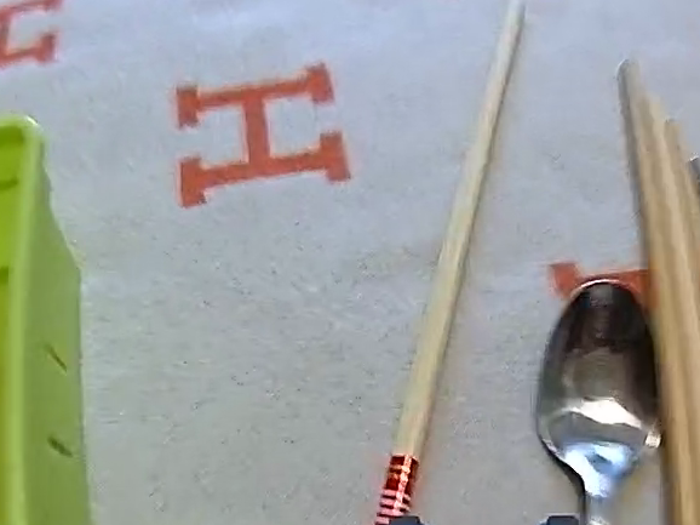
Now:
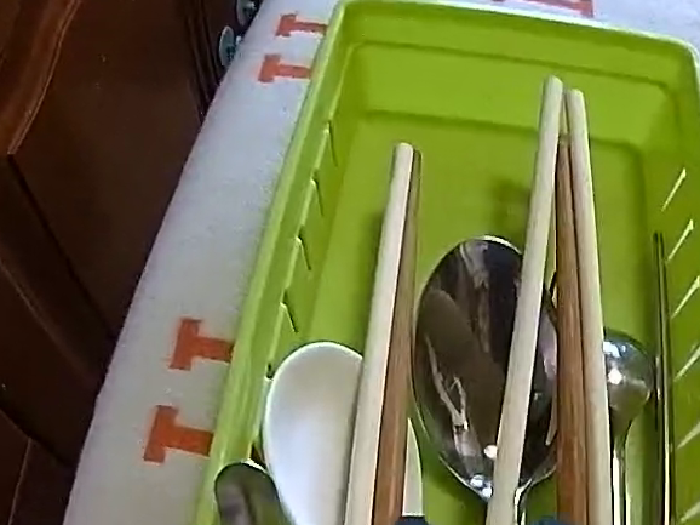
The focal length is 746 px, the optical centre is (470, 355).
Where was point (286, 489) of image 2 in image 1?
out of view
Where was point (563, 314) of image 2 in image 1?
out of view
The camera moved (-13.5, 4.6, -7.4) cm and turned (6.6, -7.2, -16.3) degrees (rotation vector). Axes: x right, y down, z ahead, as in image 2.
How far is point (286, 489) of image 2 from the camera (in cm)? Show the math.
Same point in image 1: out of view, so can't triangulate
Estimated depth ≈ 16.4 cm
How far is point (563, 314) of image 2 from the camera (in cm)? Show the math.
Same point in image 1: out of view, so can't triangulate
Estimated depth ≈ 18.7 cm
